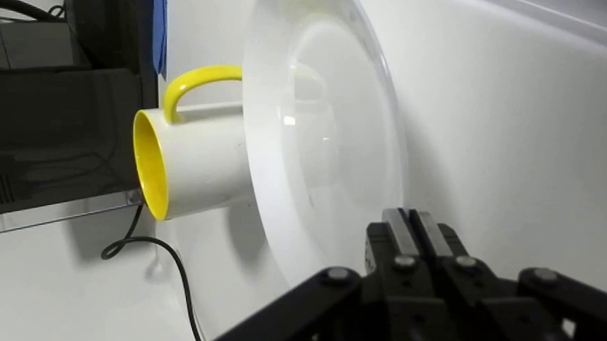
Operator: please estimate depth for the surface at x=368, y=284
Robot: 12.1 cm
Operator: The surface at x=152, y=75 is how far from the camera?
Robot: 63.1 cm
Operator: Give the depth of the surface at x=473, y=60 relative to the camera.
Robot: 20.8 cm
